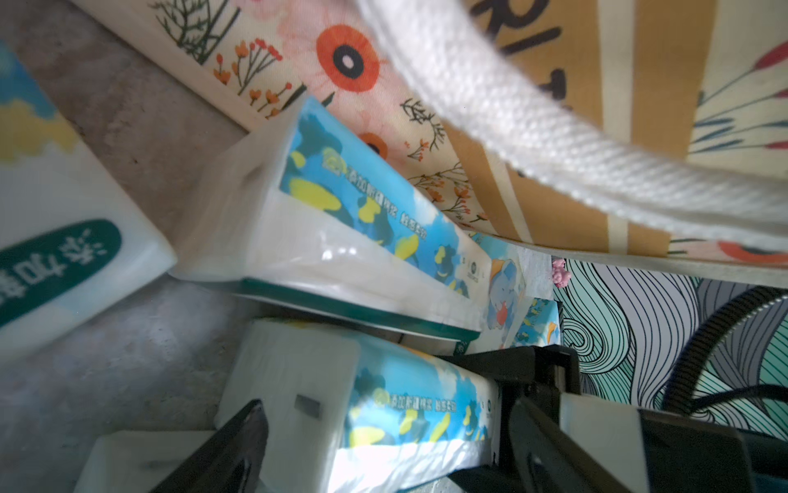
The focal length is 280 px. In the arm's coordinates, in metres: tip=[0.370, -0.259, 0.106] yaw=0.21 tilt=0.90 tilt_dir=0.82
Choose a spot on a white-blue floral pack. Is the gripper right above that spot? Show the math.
White-blue floral pack: pixel (381, 418)
Where the gripper would land: (377, 401)
Offset right in the picture ≈ 0.002 m
Offset up in the picture ≈ -0.006 m
Picture right, in the arm's axes = (cos(yaw), sin(yaw)) = (cos(0.21), sin(0.21)) = (0.978, 0.208)
Picture up, in the arm's axes = (-sin(yaw), cos(yaw)) = (-0.208, 0.978)
Move = offset right × picture right + offset up × picture up = 0.002 × (0.978, 0.208) + (-0.006) × (-0.208, 0.978) = (0.003, -0.005) m
Goal = tip + move = (0.370, -0.259) + (0.003, -0.005) = (0.373, -0.264) m
Distance to move = √(0.003² + (-0.005)²) = 0.006 m
Lined up (within 0.02 m)? 0.006 < 0.02, so yes
